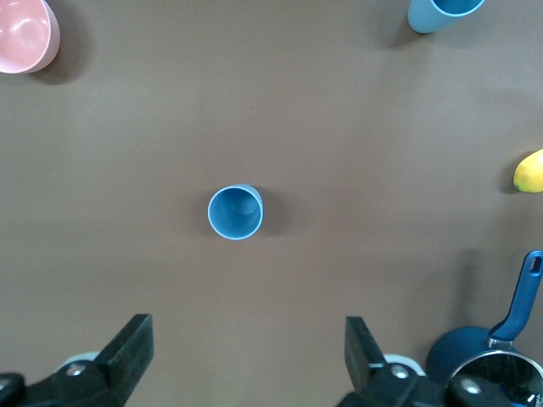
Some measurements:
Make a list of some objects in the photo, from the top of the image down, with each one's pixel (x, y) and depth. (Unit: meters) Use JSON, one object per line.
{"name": "pink bowl", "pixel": [30, 36], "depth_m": 0.526}
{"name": "blue cup", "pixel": [235, 212], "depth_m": 0.573}
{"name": "blue cup", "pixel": [490, 354], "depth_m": 0.515}

